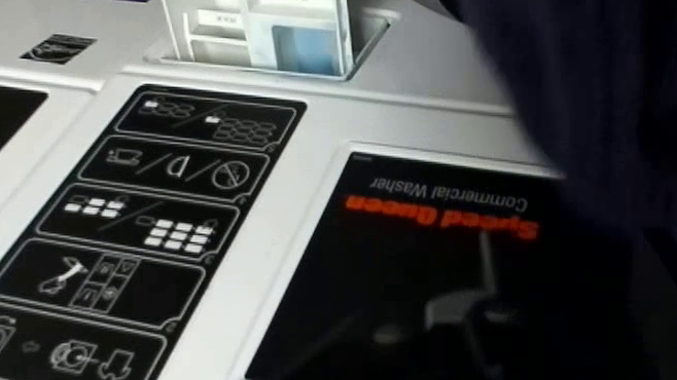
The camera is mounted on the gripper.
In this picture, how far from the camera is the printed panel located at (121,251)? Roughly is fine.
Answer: about 38 centimetres
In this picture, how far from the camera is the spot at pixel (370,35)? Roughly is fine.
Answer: about 50 centimetres
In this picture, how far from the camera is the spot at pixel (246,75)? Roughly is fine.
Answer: about 47 centimetres
